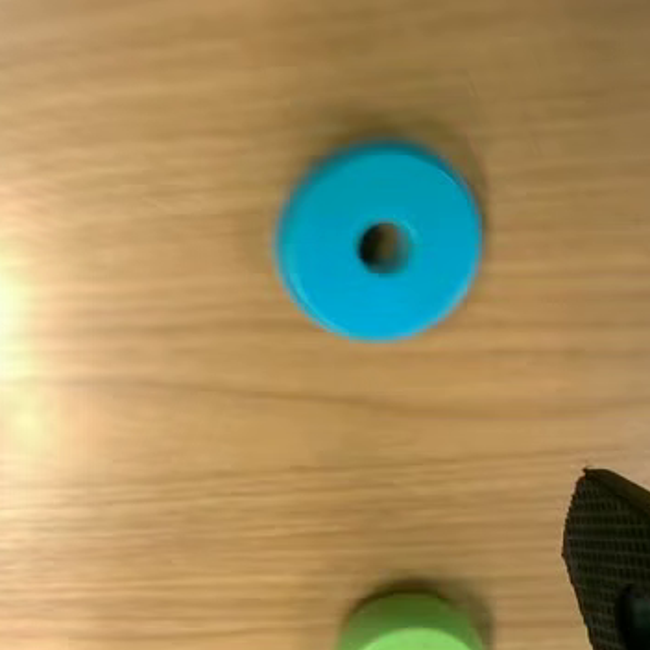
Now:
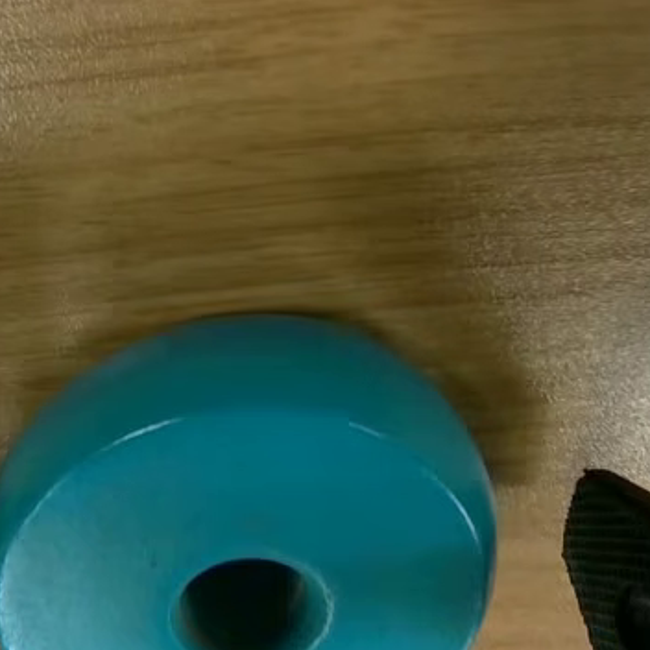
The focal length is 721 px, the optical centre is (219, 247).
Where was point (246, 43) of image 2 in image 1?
[377, 41]
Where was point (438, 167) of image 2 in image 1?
[447, 85]
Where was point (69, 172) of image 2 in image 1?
[313, 89]
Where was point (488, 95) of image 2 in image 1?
[462, 57]
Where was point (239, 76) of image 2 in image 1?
[374, 53]
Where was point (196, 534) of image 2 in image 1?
[367, 204]
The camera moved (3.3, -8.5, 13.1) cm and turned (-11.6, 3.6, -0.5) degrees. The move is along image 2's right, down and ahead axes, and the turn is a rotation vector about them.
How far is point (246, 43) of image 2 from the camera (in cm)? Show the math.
Same point in image 1: (377, 41)
Lens distortion: small
Corrected for the turn = (377, 41) rotated by (11.6, -3.6, 0.5) degrees = (344, -124)
Parallax in y = -124 - 43 = -167 px
Pixels from centre = -124 - 247 = -371 px
Depth = (focal length · move down - pixels from centre · move ahead) / parallax = (721 · (-8.5) - (-371) · 13.1) / (-167) = (-6128.5 - (-4860.1)) / (-167) = -1268.4 / (-167) = 7.6 cm
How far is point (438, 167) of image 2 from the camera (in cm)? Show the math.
Same point in image 1: (447, 85)
Lens distortion: small
Corrected for the turn = (447, 85) rotated by (11.6, -3.6, 0.5) degrees = (414, -71)
Parallax in y = -71 - 167 = -238 px
Pixels from centre = -71 - 247 = -318 px
Depth = (focal length · move down - pixels from centre · move ahead) / parallax = (721 · (-8.5) - (-318) · 13.1) / (-238) = (-6128.5 - (-4165.8)) / (-238) = -1962.7 / (-238) = 8.2 cm
